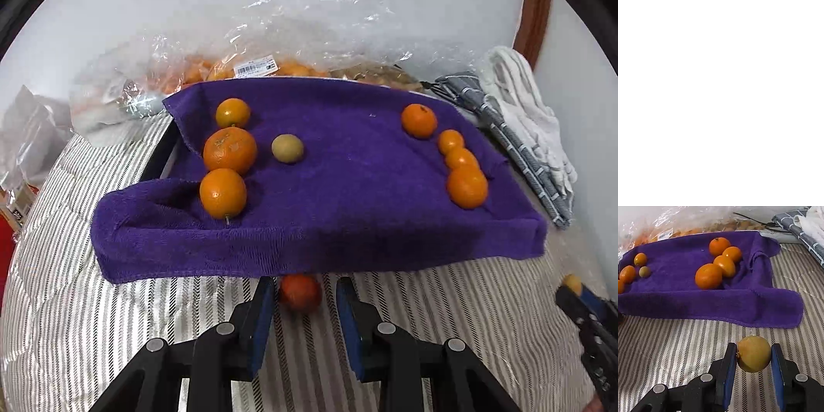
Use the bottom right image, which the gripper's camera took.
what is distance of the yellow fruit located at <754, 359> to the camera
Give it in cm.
about 10.1 centimeters

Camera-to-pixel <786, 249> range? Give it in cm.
about 30.0 centimeters

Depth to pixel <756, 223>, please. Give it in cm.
about 36.4 centimeters

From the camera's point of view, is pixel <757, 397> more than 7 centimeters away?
yep

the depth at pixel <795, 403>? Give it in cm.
about 5.8 centimeters

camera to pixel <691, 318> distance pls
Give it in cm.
about 20.1 centimeters

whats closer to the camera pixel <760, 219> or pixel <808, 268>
pixel <808, 268>

